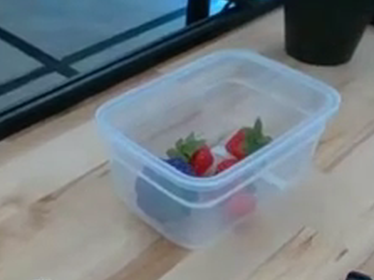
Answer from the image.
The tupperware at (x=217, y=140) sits 523 millimetres from the camera.
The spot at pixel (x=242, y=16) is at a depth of 746 millimetres.
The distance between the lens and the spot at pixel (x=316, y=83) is 453 millimetres.
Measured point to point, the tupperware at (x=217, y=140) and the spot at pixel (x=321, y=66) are 209 millimetres apart.
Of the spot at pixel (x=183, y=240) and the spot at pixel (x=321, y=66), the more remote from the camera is the spot at pixel (x=321, y=66).
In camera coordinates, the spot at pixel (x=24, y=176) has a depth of 469 millimetres.
